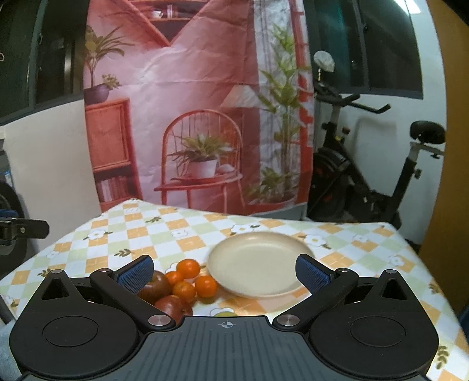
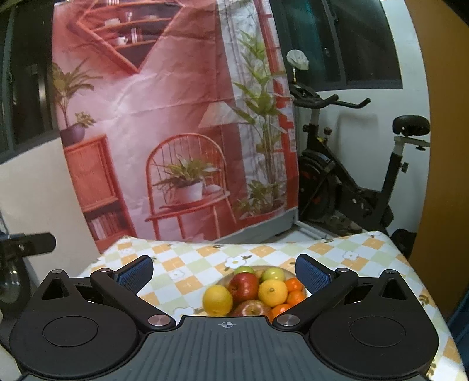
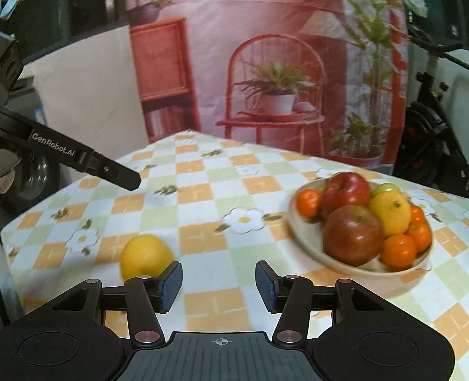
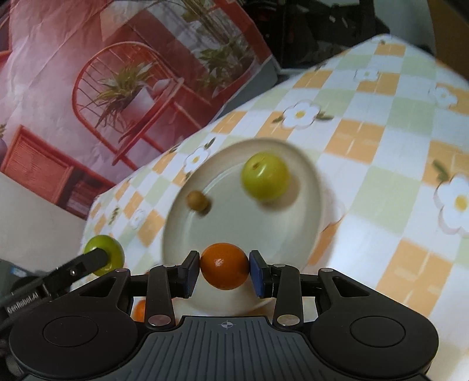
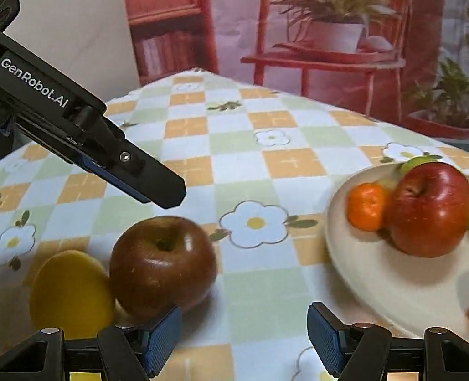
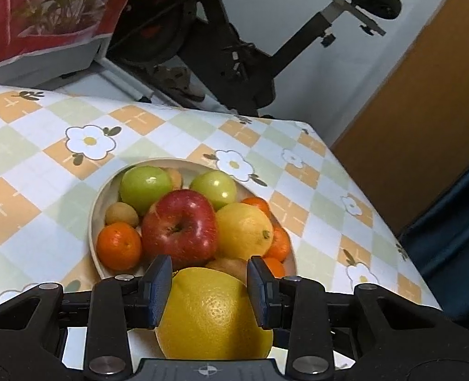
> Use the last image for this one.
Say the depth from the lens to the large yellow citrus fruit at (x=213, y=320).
about 0.143 metres
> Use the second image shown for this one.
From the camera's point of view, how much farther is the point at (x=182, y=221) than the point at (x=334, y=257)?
about 0.598 metres
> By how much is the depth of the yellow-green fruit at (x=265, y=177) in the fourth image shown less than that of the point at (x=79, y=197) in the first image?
0.914 metres
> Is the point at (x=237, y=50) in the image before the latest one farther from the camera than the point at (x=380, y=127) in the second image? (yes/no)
no
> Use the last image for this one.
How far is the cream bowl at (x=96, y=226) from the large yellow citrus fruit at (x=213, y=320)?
about 0.152 metres
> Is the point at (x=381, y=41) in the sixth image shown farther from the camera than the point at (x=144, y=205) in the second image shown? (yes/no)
yes
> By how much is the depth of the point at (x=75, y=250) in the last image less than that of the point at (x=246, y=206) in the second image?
0.991 metres
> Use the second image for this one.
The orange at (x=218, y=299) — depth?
about 0.355 metres
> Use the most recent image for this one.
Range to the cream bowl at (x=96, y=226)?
about 0.254 metres
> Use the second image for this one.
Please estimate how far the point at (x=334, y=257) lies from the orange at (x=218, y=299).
about 0.317 metres
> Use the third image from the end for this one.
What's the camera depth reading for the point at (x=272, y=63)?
about 1.008 metres
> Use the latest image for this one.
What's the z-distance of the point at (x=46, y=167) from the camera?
about 0.293 metres
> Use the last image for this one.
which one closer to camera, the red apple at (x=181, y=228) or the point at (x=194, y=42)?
the red apple at (x=181, y=228)
